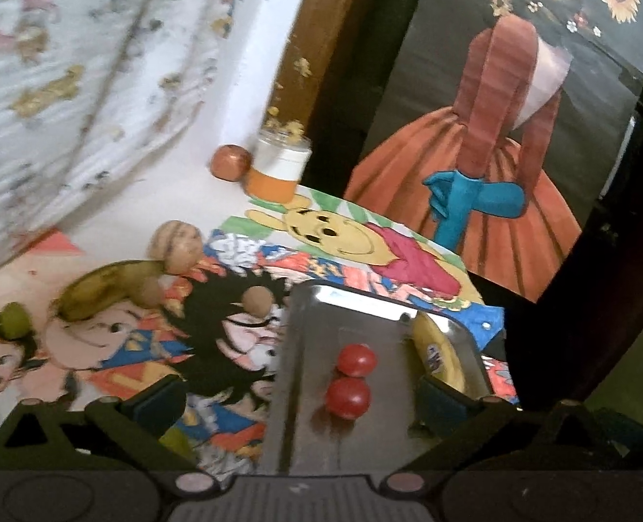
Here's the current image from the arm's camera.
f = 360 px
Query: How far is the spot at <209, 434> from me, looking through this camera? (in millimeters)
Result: 196 millimeters.
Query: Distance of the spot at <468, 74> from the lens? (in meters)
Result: 0.677 meters.
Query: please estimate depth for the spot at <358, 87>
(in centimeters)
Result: 74.5 centimeters.
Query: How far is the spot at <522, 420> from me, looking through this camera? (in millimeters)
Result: 79 millimeters.
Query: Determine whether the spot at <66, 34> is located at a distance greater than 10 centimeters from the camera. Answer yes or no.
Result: Yes.
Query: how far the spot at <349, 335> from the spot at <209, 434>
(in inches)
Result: 6.9 inches.
